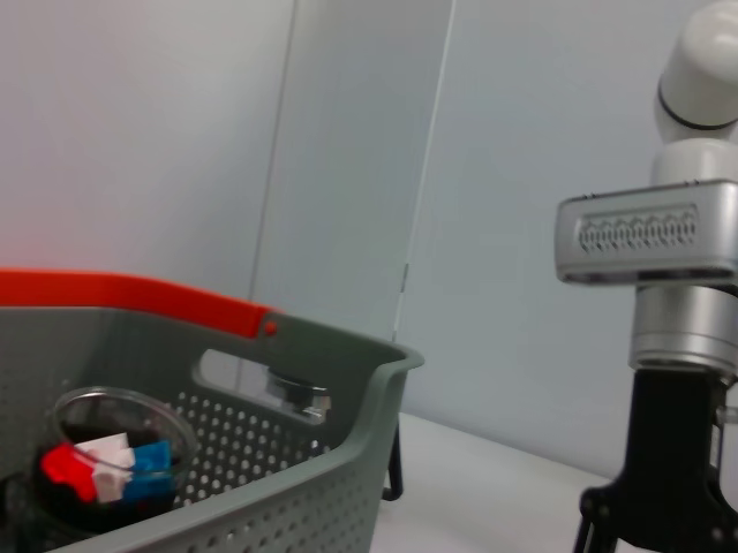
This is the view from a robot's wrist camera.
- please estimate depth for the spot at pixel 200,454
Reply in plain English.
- Roughly 48.0cm from the viewpoint.
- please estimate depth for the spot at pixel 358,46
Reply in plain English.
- Roughly 74.7cm from the viewpoint.
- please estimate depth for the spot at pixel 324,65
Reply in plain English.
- Roughly 69.9cm from the viewpoint.
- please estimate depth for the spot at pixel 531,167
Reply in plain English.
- Roughly 91.4cm from the viewpoint.
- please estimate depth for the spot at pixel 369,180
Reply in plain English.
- Roughly 84.0cm from the viewpoint.
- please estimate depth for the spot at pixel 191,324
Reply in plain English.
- Roughly 48.7cm from the viewpoint.
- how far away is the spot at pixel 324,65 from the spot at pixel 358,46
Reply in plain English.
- It's about 6.8cm.
